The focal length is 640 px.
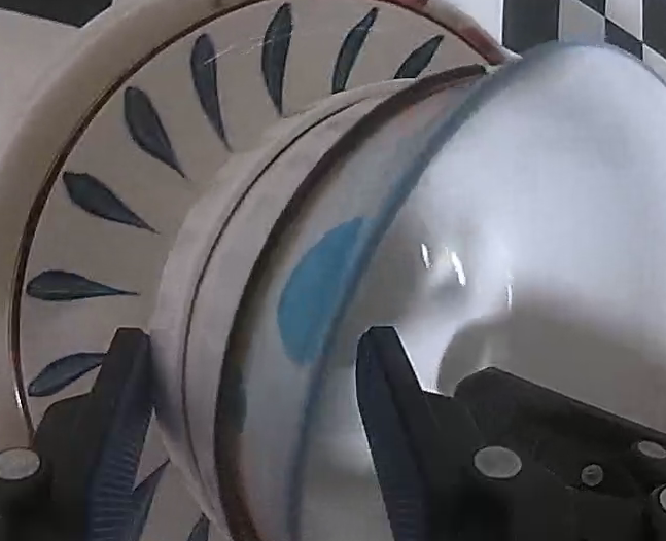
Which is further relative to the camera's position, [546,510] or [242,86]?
[242,86]

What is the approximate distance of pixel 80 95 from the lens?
4.59 inches

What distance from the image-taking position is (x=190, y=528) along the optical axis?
142mm

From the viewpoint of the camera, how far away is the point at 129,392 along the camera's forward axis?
0.097 m

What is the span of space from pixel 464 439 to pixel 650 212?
79mm

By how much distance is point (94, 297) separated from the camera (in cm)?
12.6

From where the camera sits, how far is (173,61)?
12.6cm

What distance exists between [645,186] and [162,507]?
0.133 m

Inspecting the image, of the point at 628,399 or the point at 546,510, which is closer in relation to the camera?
the point at 546,510

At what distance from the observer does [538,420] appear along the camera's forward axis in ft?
0.399

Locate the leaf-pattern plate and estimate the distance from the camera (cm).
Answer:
[136,138], 12.5 cm

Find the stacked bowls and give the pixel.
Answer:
(416, 302)

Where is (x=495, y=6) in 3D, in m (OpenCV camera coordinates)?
(0.065, -0.100, 0.223)

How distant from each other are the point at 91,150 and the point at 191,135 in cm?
2.3

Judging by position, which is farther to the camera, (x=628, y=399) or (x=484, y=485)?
(x=628, y=399)

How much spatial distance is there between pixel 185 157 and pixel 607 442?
0.105 meters

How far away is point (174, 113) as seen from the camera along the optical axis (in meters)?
0.129

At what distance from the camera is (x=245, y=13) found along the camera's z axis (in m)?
0.133

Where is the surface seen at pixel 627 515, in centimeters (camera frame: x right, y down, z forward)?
(4.0, 3.4, 7.4)
